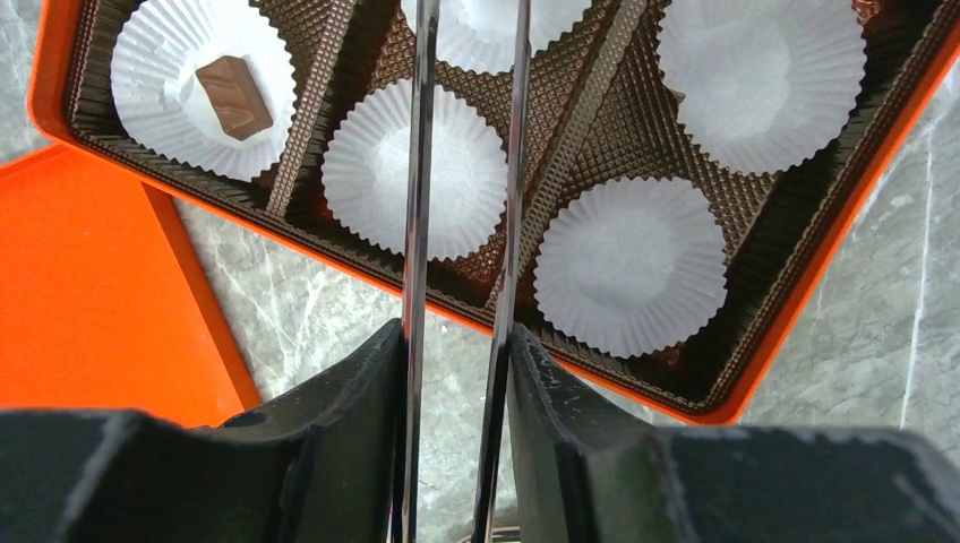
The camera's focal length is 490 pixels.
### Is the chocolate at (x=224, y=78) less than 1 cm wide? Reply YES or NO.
NO

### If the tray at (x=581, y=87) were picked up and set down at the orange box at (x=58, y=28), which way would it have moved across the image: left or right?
Left

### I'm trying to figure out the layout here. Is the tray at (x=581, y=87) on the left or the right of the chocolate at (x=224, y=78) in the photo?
Right

